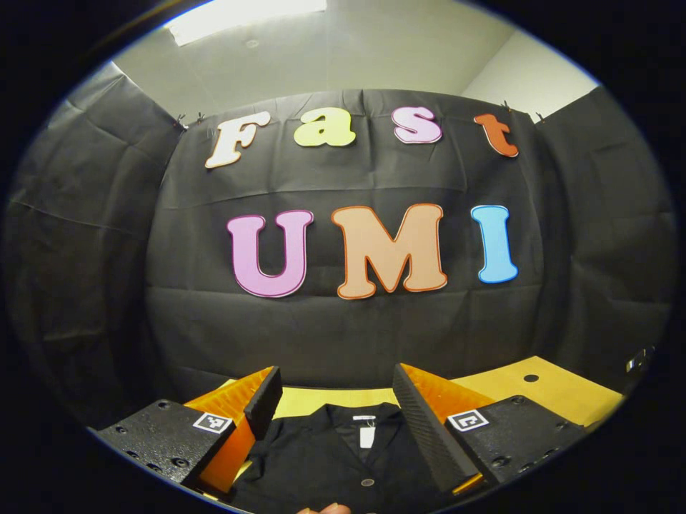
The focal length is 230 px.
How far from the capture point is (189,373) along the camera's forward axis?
0.621 meters

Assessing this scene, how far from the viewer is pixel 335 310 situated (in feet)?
2.055

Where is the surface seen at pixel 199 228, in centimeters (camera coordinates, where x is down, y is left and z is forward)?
(-12.1, 53.0, 71.4)

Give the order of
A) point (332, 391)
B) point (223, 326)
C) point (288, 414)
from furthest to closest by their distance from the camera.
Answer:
point (223, 326) > point (332, 391) > point (288, 414)

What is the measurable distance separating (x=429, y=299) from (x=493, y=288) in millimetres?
222

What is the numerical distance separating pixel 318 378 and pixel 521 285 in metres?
0.743

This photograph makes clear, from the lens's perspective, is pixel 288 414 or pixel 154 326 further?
pixel 154 326

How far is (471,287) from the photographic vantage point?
23.60 inches

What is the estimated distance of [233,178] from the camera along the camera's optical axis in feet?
2.389

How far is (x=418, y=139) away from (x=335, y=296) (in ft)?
2.210

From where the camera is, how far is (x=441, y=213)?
24.79 inches

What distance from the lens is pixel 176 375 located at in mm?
622

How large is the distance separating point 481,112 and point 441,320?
1008mm

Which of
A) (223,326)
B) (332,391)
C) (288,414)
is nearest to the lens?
(288,414)

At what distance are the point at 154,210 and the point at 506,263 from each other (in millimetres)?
1364

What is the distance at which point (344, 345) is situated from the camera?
615 millimetres

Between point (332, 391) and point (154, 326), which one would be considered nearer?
point (332, 391)

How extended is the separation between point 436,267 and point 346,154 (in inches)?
19.90

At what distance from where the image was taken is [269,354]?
0.622 metres

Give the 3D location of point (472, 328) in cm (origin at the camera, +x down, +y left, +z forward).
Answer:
(24.7, -39.8, 57.9)

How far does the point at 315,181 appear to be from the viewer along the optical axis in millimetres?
688

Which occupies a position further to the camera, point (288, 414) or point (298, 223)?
point (298, 223)

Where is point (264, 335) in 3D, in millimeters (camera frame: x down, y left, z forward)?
(277, 243, 630)
